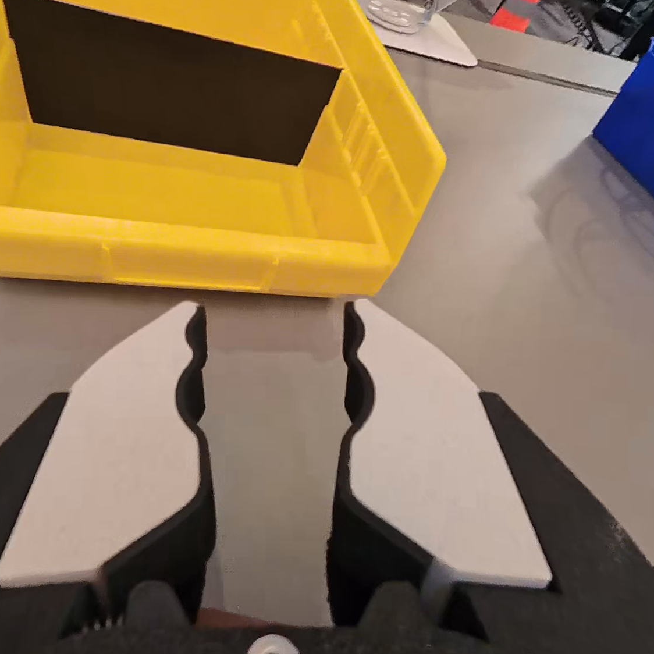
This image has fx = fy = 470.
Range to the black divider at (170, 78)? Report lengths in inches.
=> The depth is 11.2 in.
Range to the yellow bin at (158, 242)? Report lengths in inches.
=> The depth is 7.8 in.
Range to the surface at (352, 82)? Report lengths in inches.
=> The depth is 11.6 in.
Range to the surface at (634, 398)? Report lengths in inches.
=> The depth is 13.0 in.
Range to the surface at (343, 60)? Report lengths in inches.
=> The depth is 12.3 in.
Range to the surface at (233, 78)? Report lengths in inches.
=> The depth is 11.6 in.
